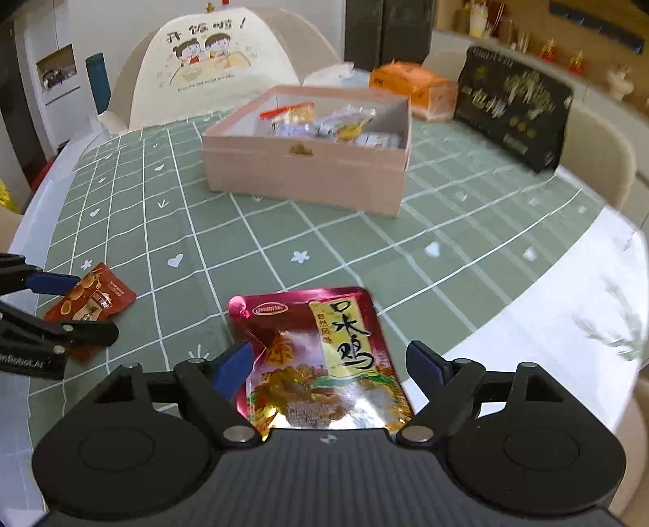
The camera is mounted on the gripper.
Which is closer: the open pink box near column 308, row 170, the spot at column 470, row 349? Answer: It looks like the spot at column 470, row 349 is nearer.
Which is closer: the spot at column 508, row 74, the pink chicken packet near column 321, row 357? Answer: It looks like the pink chicken packet near column 321, row 357 is nearer.
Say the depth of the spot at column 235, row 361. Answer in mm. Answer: It's about 108 mm away.
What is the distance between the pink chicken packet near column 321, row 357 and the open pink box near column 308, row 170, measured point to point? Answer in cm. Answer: ~16.3 cm
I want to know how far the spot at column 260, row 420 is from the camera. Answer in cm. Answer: I'd estimate 14.5 cm.
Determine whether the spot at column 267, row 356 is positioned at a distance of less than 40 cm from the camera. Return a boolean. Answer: True
